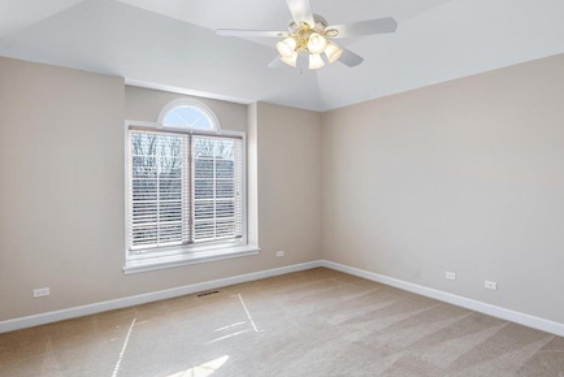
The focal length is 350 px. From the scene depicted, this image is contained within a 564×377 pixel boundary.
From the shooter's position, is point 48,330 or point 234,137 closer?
point 48,330

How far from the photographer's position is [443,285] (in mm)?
4114

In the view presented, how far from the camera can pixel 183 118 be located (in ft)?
16.6

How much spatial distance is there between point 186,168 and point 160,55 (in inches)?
64.9

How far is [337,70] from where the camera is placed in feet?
15.6

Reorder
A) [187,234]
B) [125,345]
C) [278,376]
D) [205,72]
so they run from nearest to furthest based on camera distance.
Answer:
[278,376] → [125,345] → [205,72] → [187,234]

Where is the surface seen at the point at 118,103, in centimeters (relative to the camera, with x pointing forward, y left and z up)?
(426, 184, 99)

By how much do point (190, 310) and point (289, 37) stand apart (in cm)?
318

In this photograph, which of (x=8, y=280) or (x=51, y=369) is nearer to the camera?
(x=51, y=369)

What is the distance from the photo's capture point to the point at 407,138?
4534 mm

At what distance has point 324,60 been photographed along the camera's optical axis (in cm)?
300

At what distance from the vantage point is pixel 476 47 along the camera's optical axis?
3.37 m

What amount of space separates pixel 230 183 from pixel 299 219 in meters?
1.25

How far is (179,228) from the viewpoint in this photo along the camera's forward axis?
5123 millimetres

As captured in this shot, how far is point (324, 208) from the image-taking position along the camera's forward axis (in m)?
5.98

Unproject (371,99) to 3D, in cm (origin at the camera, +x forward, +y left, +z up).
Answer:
(503, -136, 134)

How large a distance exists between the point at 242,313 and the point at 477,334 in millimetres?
2462

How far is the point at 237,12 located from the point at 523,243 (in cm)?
371

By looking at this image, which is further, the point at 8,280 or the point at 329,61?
the point at 8,280

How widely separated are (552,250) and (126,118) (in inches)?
201

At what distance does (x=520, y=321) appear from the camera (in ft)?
11.0

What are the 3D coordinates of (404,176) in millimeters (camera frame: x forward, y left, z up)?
(4584, -1706, 176)

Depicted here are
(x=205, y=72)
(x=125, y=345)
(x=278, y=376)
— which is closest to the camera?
(x=278, y=376)
